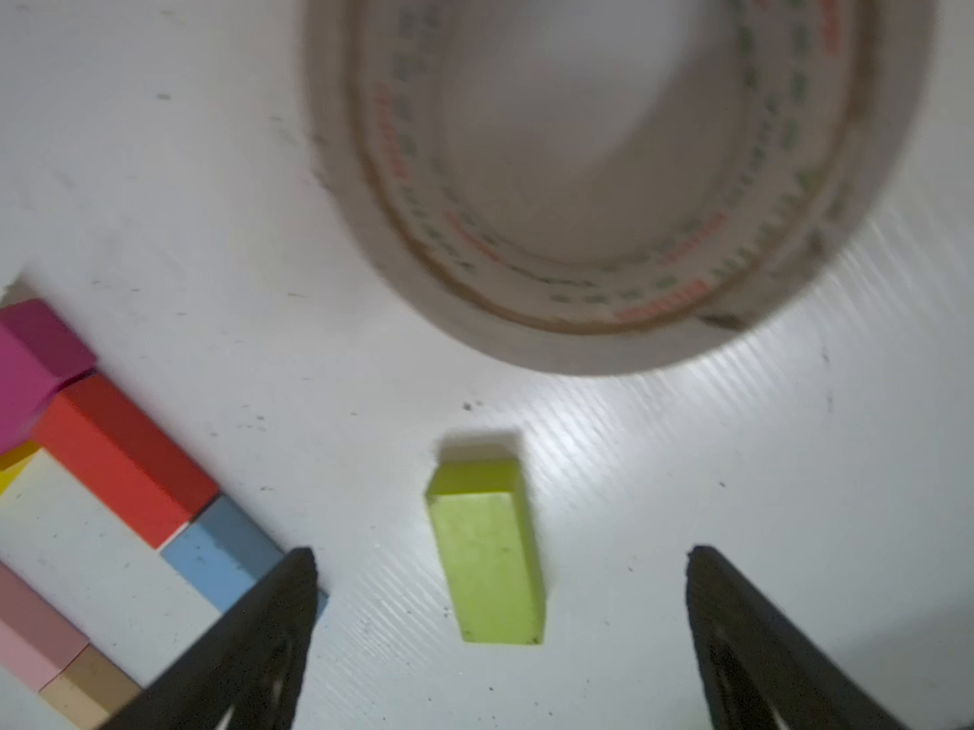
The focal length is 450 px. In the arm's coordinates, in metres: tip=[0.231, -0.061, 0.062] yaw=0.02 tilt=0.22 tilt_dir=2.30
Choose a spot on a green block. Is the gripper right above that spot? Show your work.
Green block: pixel (478, 509)
Spot straight below the gripper: (521, 432)
Error right in the image ≈ -0.011 m
Error up in the image ≈ -0.018 m
Image right, in the arm's axes = (cos(yaw), sin(yaw)) = (cos(0.02), sin(0.02)) = (1.000, 0.020)
Image up, in the arm's axes = (-sin(yaw), cos(yaw)) = (-0.020, 1.000)
Move = error right × image right + error up × image up = -0.011 × (1.000, 0.020) + (-0.018) × (-0.020, 1.000) = (-0.011, -0.018) m
New position = tip + move = (0.231, -0.061) + (-0.011, -0.018) = (0.220, -0.079) m
Length of the move = √((-0.011)² + (-0.018)²) = 0.021 m
Lined up (within 0.02 m)? 0.021 ≥ 0.02, so no
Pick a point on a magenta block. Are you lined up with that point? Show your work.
Magenta block: pixel (25, 356)
Spot straight below the gripper: (521, 432)
Error right in the image ≈ -0.172 m
Error up in the image ≈ 0.019 m
Image right, in the arm's axes = (cos(yaw), sin(yaw)) = (cos(0.02), sin(0.02)) = (1.000, 0.020)
Image up, in the arm's axes = (-sin(yaw), cos(yaw)) = (-0.020, 1.000)
Move = error right × image right + error up × image up = -0.172 × (1.000, 0.020) + 0.019 × (-0.020, 1.000) = (-0.172, 0.016) m
New position = tip + move = (0.231, -0.061) + (-0.172, 0.016) = (0.059, -0.045) m
Length of the move = √((-0.172)² + 0.016²) = 0.173 m
Lined up (within 0.02 m)? 0.173 ≥ 0.02, so no
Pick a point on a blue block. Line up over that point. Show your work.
Blue block: pixel (220, 553)
Spot straight below the gripper: (521, 432)
Error right in the image ≈ -0.112 m
Error up in the image ≈ -0.052 m
Image right, in the arm's axes = (cos(yaw), sin(yaw)) = (cos(0.02), sin(0.02)) = (1.000, 0.020)
Image up, in the arm's axes = (-sin(yaw), cos(yaw)) = (-0.020, 1.000)
Move = error right × image right + error up × image up = -0.112 × (1.000, 0.020) + (-0.052) × (-0.020, 1.000) = (-0.111, -0.054) m
New position = tip + move = (0.231, -0.061) + (-0.111, -0.054) = (0.120, -0.115) m
Length of the move = √((-0.111)² + (-0.054)²) = 0.123 m
Lined up before moving (within 0.02 m)? 0.123 ≥ 0.02, so no
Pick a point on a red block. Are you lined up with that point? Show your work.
Red block: pixel (95, 431)
Spot straight below the gripper: (521, 432)
Error right in the image ≈ -0.151 m
Error up in the image ≈ -0.006 m
Image right, in the arm's axes = (cos(yaw), sin(yaw)) = (cos(0.02), sin(0.02)) = (1.000, 0.020)
Image up, in the arm's axes = (-sin(yaw), cos(yaw)) = (-0.020, 1.000)
Move = error right × image right + error up × image up = -0.151 × (1.000, 0.020) + (-0.006) × (-0.020, 1.000) = (-0.151, -0.009) m
New position = tip + move = (0.231, -0.061) + (-0.151, -0.009) = (0.080, -0.070) m
Length of the move = √((-0.151)² + (-0.009)²) = 0.151 m
Lined up (within 0.02 m)? 0.151 ≥ 0.02, so no
